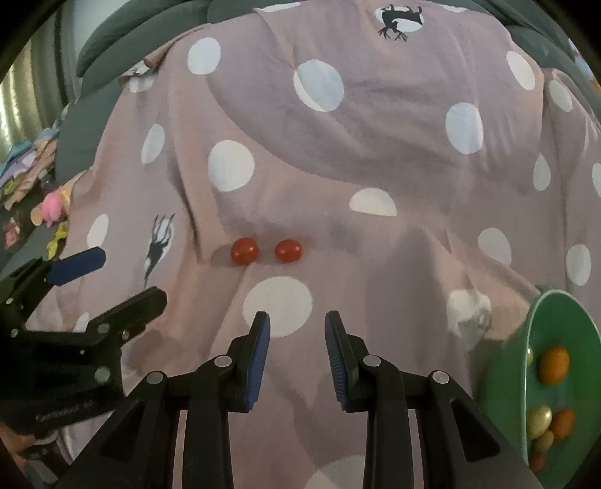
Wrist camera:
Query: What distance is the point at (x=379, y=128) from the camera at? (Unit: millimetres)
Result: Close to 242 millimetres.
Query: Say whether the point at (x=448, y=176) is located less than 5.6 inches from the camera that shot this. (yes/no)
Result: no
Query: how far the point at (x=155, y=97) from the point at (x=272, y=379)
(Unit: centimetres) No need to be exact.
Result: About 45 centimetres apart.
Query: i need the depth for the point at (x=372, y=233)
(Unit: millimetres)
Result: I'd estimate 251 millimetres.
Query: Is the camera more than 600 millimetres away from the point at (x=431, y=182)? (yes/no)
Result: no
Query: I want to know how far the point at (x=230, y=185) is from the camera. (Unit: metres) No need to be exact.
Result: About 0.27 metres.
